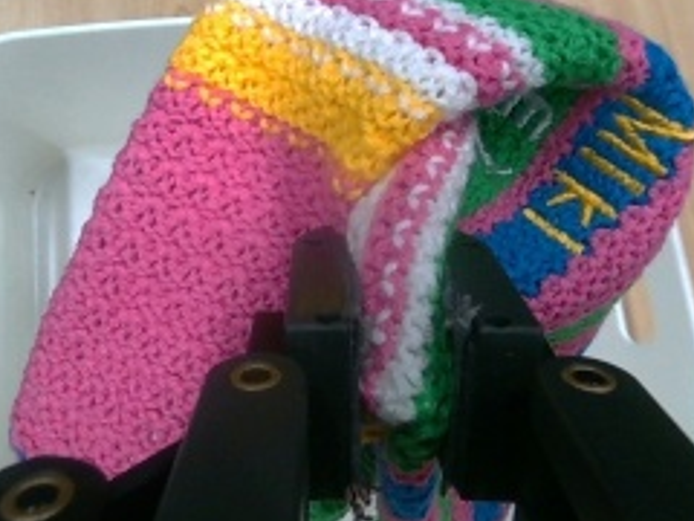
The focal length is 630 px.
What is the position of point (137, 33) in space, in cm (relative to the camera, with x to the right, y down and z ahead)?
(-8.0, -8.6, 23.4)

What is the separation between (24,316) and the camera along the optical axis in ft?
0.91

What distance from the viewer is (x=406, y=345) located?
8.3cm

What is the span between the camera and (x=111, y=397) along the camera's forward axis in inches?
4.03

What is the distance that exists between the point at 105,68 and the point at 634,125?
0.22 m

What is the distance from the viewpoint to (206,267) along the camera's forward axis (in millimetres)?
101

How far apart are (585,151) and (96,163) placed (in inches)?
10.26

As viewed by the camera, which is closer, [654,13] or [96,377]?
[96,377]

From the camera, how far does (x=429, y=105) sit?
8.5 centimetres

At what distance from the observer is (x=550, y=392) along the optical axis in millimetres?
69

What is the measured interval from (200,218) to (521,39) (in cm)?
5.5

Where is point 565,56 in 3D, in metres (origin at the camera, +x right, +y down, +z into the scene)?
(0.030, -0.028, 0.087)

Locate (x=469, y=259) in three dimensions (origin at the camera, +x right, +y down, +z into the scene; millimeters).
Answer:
(18, 0, 91)

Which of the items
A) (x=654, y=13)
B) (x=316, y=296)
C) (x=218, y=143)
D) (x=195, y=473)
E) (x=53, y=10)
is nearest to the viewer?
(x=195, y=473)

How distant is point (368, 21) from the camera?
0.09 metres

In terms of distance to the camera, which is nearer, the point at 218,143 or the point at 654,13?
the point at 218,143

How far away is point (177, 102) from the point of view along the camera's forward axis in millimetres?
101

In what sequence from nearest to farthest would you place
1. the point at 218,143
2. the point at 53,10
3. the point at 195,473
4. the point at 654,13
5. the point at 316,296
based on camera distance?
1. the point at 195,473
2. the point at 316,296
3. the point at 218,143
4. the point at 53,10
5. the point at 654,13

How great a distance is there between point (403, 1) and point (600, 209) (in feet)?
0.15

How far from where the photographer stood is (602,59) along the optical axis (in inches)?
3.57

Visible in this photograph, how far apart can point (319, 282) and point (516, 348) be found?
0.085 feet

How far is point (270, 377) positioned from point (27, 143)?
252mm

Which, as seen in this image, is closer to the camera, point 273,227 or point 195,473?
point 195,473
